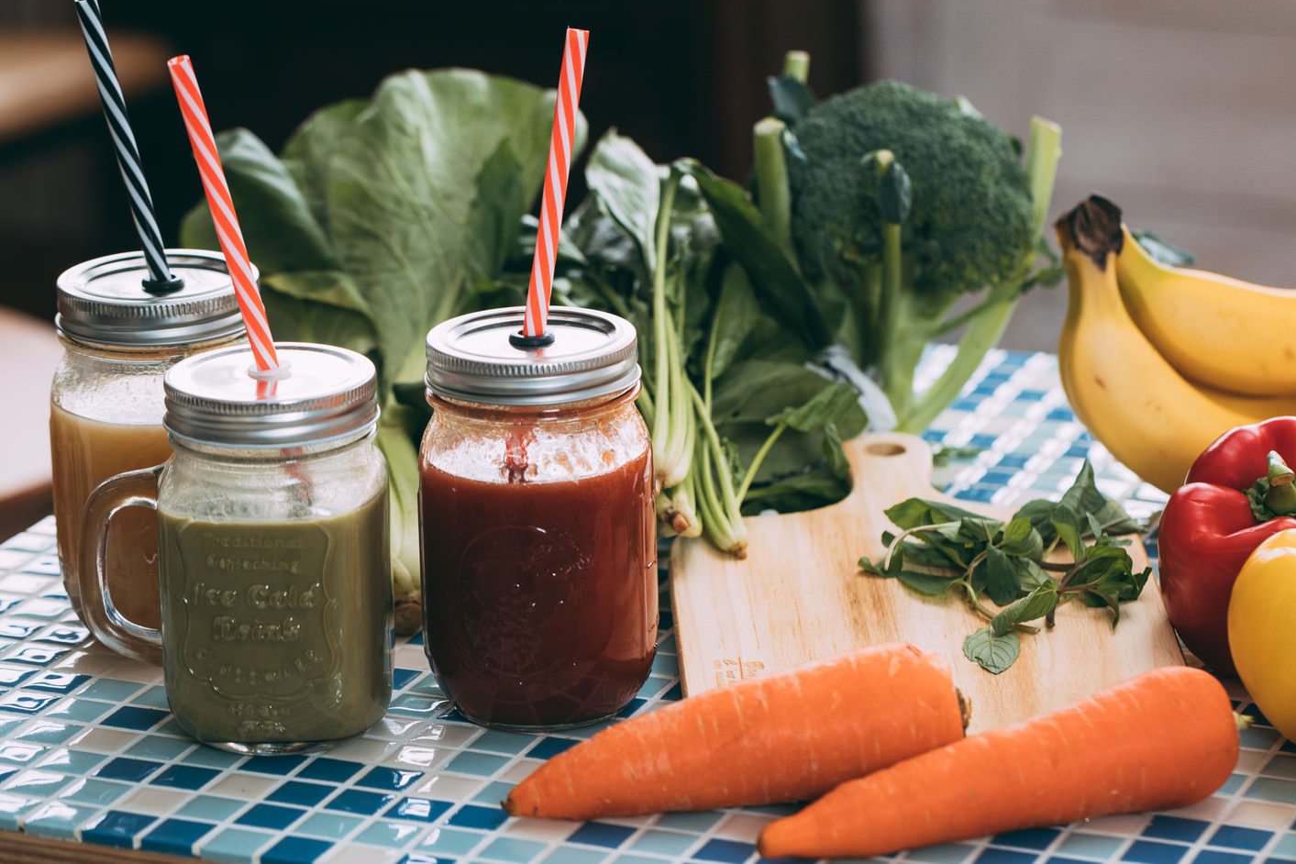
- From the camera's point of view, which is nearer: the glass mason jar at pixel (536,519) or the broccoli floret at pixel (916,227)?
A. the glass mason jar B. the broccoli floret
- A
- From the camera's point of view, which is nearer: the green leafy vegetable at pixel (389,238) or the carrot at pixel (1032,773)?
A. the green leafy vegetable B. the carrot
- B
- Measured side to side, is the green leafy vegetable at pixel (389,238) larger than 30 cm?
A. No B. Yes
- A
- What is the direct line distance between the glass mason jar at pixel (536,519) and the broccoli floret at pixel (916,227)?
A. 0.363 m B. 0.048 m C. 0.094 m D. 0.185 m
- A
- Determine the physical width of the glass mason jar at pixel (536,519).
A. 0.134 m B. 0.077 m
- B
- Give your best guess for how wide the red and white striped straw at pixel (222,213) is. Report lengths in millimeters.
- 7 mm
